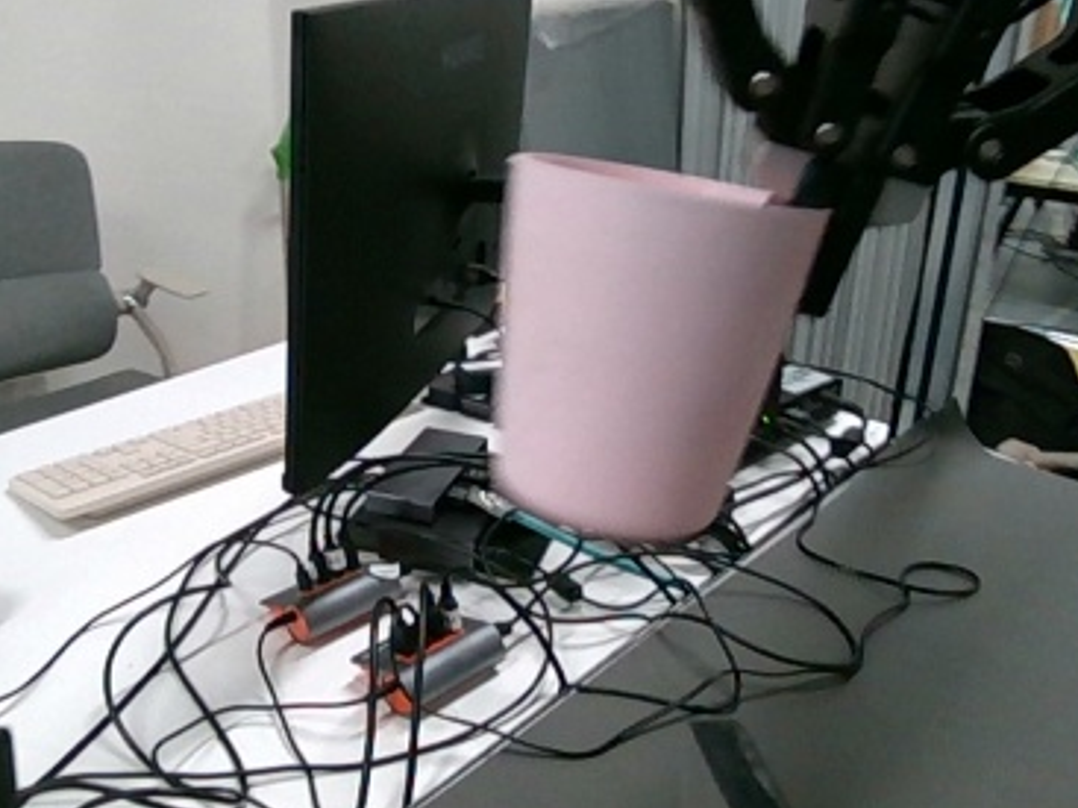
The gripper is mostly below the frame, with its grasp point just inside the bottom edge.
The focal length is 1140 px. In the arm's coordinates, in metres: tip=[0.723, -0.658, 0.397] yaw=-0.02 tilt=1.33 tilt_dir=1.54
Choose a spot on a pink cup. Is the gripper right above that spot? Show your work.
Pink cup: at (656, 280)
Going straight down, the gripper lands: below the image
Error right in the image ≈ 0.060 m
Error up in the image ≈ 0.100 m
Image right, in the arm's axes = (cos(yaw), sin(yaw)) = (cos(-0.02), sin(-0.02)) = (1.000, -0.020)
Image up, in the arm's axes = (-sin(yaw), cos(yaw)) = (0.020, 1.000)
Move = error right * image right + error up * image up = 0.060 * (1.000, -0.020) + 0.100 * (0.020, 1.000) = (0.062, 0.099) m
Target = tip + move = (0.723, -0.658) + (0.062, 0.099) = (0.785, -0.559) m
Length of the move = sqrt(0.062^2 + 0.099^2) = 0.117 m
Lined up (within 0.02 m)? 0.117 >= 0.02, so no
